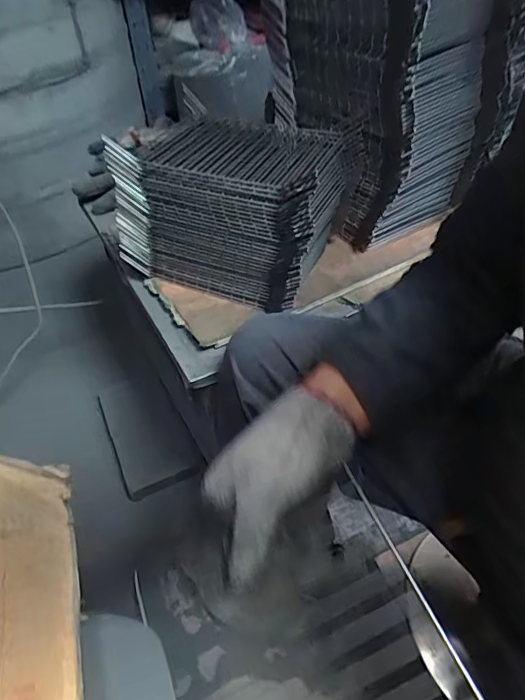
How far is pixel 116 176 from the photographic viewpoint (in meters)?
0.638

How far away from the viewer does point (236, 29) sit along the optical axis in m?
1.976

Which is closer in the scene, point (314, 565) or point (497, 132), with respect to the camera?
point (314, 565)

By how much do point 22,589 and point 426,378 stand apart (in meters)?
0.340

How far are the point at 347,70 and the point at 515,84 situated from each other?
263 mm

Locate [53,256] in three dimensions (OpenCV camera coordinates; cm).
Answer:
(-64.9, -29.2, 148.2)

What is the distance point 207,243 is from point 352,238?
278 mm

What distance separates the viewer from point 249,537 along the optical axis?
331 millimetres

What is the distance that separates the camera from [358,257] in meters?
0.799

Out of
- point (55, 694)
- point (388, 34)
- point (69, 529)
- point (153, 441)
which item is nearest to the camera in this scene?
point (55, 694)

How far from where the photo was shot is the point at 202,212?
64.7 cm

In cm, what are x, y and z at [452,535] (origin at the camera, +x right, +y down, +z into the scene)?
(18.4, 17.9, 46.2)

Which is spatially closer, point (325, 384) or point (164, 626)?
point (325, 384)

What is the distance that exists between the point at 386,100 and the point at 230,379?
0.455 m

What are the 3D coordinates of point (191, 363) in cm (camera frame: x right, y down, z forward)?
(-9.6, 1.9, 64.3)

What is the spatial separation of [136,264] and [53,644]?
61.3cm

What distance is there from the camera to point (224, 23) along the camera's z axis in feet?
6.475

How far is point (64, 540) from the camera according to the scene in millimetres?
235

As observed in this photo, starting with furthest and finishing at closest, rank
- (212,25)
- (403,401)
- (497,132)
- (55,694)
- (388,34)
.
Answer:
(212,25) → (497,132) → (388,34) → (403,401) → (55,694)

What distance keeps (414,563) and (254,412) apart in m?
0.547

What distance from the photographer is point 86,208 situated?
938 millimetres

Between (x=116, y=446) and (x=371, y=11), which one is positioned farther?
(x=116, y=446)

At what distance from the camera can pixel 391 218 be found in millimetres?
770
